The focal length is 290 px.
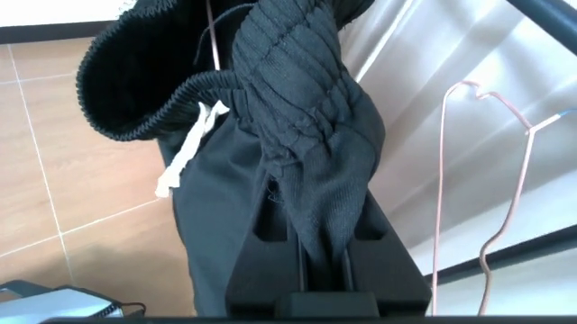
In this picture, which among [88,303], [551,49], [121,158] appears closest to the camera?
[551,49]

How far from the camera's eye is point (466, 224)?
0.61 meters

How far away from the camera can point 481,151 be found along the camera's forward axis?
0.58 metres

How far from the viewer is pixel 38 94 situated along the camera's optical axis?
1.33 metres

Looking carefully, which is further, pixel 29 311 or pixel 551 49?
pixel 29 311

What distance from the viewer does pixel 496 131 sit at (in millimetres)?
547

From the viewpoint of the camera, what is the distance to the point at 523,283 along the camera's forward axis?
0.58 m

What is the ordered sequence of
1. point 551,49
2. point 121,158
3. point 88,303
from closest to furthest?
point 551,49 → point 88,303 → point 121,158

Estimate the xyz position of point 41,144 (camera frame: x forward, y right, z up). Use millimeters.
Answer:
(1228, -1047, 80)

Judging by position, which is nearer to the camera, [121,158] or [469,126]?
[469,126]

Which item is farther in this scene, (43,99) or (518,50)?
(43,99)

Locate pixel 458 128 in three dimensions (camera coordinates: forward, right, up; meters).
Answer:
(0.588, 0.351, 0.071)

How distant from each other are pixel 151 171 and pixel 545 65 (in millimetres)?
1381

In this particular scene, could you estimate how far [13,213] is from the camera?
1058mm

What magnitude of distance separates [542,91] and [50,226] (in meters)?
1.49

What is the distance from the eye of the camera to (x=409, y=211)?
78.5 cm

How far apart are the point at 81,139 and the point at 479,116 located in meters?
1.50

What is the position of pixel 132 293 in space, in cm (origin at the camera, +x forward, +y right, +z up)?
(107.5, -57.5, -48.9)

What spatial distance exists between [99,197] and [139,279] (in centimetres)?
38.6

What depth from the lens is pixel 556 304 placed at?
52.7 centimetres

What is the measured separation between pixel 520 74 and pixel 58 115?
1670 mm

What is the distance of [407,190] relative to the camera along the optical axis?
0.79 metres

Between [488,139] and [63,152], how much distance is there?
1.52m
